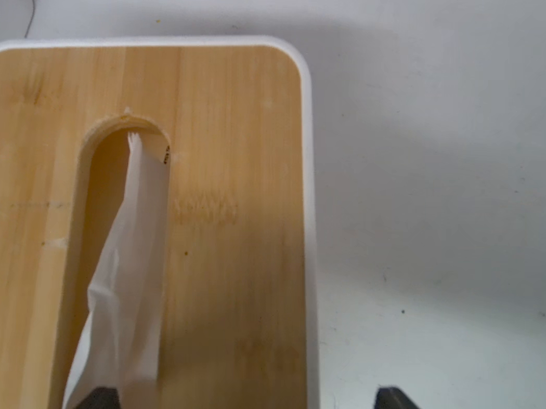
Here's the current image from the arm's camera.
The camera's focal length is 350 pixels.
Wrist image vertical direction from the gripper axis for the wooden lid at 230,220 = up
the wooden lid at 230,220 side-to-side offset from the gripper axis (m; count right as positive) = -0.004
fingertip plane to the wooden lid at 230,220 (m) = 0.029
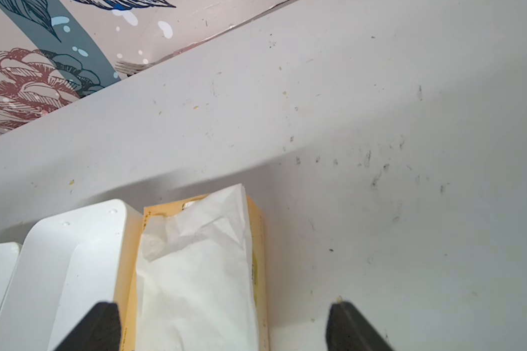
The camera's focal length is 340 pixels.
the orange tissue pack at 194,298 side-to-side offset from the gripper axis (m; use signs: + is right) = -0.018
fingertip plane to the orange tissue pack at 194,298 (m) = 0.088
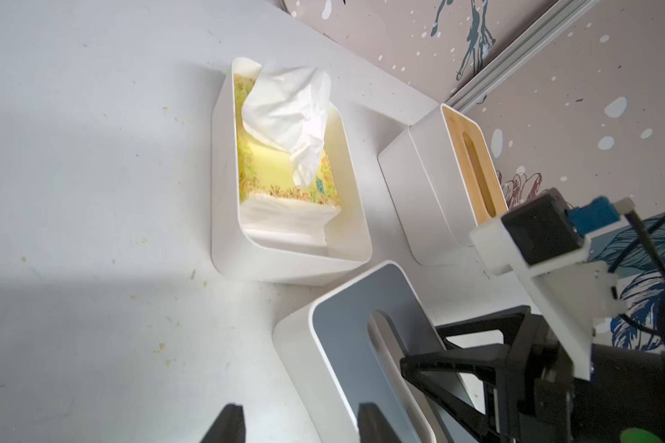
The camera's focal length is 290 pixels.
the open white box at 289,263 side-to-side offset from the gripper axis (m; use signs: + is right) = -0.011
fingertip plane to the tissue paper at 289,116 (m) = 0.208
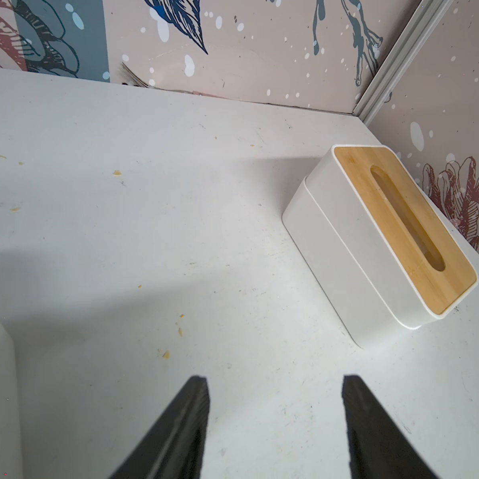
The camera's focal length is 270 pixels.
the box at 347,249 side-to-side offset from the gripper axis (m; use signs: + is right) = 0.068
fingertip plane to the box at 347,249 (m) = 0.165
